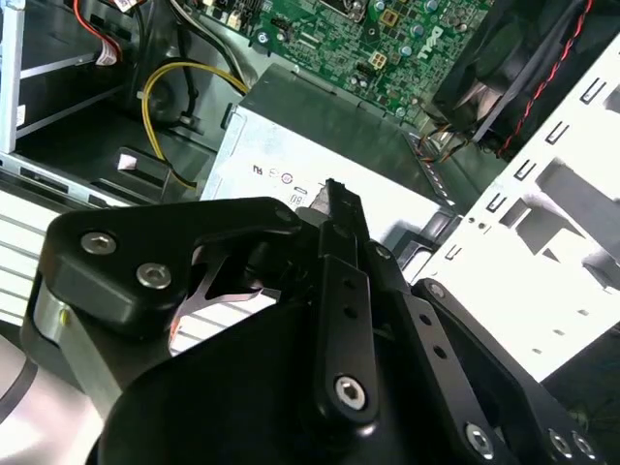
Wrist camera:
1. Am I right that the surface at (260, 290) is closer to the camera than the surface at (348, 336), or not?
no
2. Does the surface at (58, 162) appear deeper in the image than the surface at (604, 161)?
no
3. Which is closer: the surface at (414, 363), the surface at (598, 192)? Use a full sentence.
Measured from the camera, the closer of the surface at (414, 363) and the surface at (598, 192) is the surface at (414, 363).
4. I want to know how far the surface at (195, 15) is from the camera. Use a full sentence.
The estimated depth of the surface at (195, 15) from the camera is 30.5 cm.
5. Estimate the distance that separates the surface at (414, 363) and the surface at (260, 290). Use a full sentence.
From the surface at (414, 363) to the surface at (260, 290) it is 5.0 cm.
